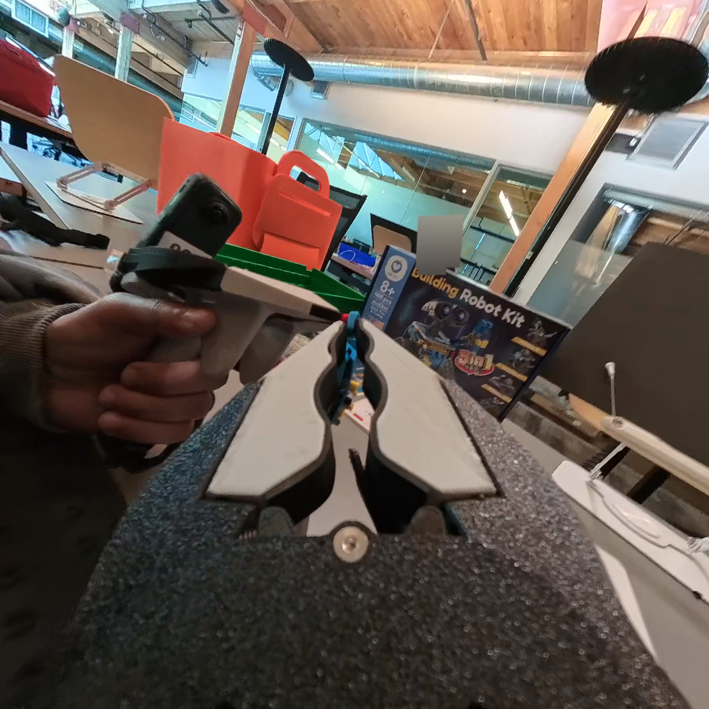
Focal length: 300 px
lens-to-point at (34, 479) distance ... 16 cm
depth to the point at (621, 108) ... 123 cm
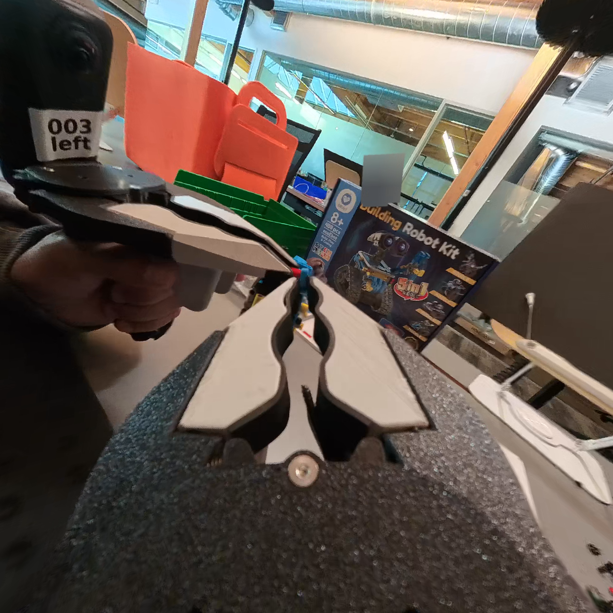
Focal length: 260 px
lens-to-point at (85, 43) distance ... 13 cm
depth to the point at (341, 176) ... 202 cm
